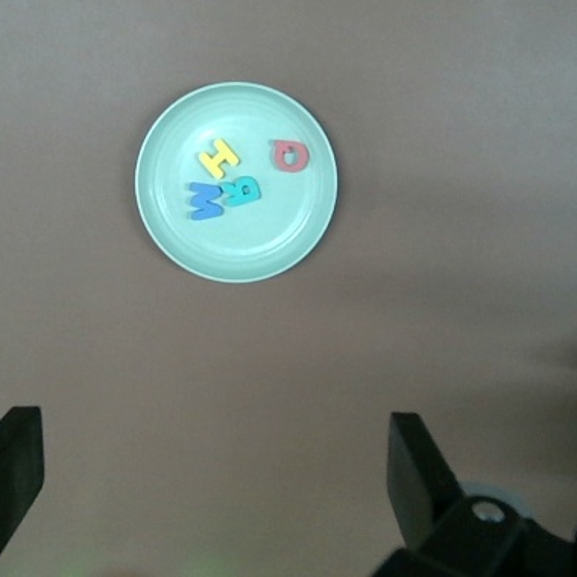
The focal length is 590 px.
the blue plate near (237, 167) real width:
19.9 cm
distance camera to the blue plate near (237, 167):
60.0 cm
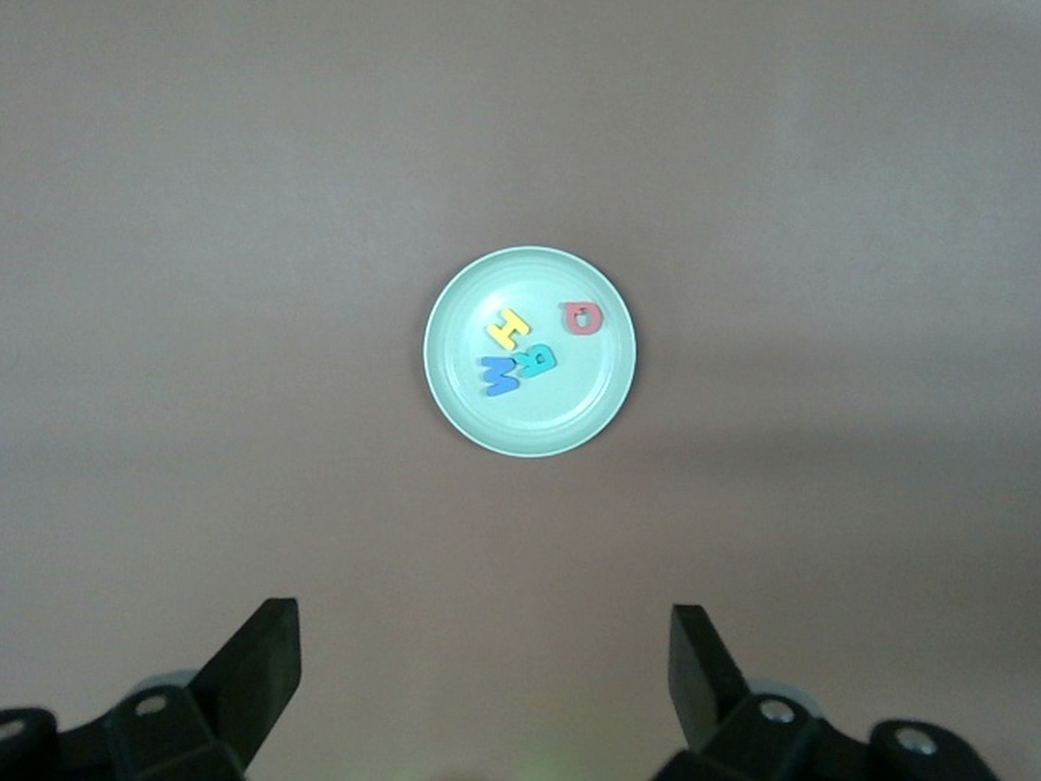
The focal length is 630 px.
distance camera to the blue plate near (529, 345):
61.3 cm
